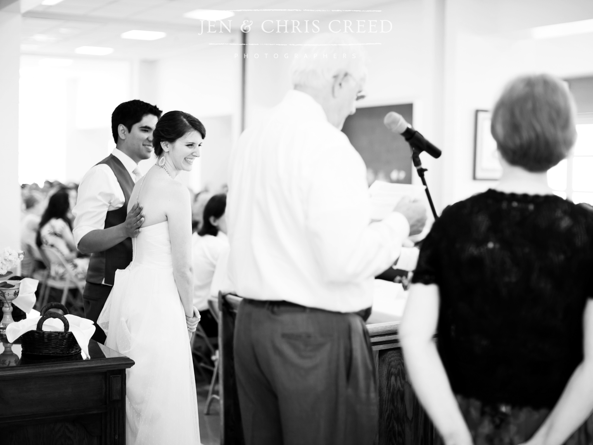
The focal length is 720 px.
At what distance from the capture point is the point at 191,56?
31.9 feet

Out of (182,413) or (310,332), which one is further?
(182,413)

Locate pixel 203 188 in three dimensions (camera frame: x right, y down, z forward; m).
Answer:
(-1.28, -0.46, 9.86)

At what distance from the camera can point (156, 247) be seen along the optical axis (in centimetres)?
270

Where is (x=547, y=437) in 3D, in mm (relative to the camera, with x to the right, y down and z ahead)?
(473, 406, 1354)

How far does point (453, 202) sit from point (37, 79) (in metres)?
10.8

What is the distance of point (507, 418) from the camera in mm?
1398

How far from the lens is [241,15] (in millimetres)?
7475

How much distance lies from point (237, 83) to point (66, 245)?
111 inches

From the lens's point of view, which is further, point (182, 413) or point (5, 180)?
point (5, 180)

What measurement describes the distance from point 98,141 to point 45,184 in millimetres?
3456

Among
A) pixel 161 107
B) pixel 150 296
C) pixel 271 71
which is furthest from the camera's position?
pixel 161 107

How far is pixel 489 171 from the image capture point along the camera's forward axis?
6351mm

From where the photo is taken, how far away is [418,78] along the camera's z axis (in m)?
6.58

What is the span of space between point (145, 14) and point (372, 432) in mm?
6596

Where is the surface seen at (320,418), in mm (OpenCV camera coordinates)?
(53, 431, 1582)

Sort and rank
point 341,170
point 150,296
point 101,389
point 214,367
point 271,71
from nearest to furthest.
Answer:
point 341,170 → point 101,389 → point 150,296 → point 214,367 → point 271,71

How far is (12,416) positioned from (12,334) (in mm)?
360

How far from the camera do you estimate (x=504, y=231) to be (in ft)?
4.38

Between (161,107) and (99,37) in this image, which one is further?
(161,107)

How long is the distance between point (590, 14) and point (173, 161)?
14.1ft

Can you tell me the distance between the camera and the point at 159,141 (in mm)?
2739

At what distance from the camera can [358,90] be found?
5.61 ft
